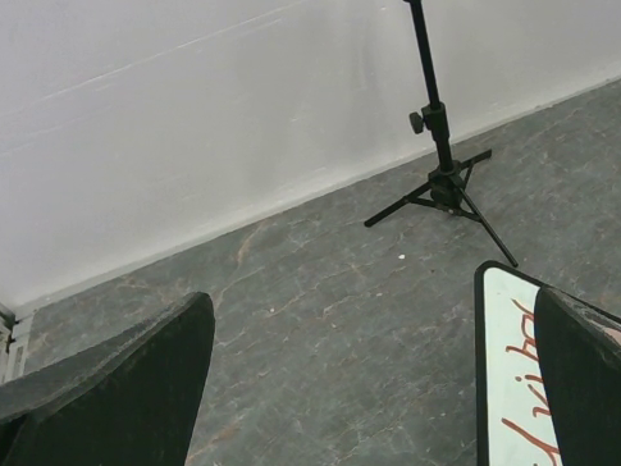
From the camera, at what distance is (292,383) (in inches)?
22.04

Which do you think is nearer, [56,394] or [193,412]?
[56,394]

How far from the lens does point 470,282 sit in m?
0.569

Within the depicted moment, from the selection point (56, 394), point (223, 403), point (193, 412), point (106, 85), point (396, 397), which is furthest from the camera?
point (106, 85)

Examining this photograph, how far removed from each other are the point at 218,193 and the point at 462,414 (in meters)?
0.415

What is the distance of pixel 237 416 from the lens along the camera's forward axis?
1.822ft

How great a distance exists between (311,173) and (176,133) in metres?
0.177

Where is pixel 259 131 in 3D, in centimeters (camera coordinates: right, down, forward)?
(-6.0, -12.3, 68.4)

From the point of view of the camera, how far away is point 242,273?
0.684 metres

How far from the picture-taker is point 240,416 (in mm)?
555

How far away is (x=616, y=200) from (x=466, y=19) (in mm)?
274

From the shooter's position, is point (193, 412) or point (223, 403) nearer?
point (193, 412)

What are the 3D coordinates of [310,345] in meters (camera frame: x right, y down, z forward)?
(0.002, 0.117, 0.583)

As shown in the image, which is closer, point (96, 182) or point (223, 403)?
point (223, 403)

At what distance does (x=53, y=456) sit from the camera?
0.275 ft

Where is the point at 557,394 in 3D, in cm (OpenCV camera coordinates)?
(5.7, 3.7, 12.1)

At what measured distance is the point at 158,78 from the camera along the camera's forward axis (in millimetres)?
621

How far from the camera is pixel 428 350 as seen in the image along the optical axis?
1.748ft

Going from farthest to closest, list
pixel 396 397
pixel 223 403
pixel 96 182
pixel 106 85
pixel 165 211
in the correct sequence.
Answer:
1. pixel 165 211
2. pixel 96 182
3. pixel 106 85
4. pixel 223 403
5. pixel 396 397

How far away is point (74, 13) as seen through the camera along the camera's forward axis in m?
0.564

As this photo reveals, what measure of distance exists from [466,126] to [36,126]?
512 mm

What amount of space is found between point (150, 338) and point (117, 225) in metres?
0.653

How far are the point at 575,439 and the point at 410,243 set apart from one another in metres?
0.526
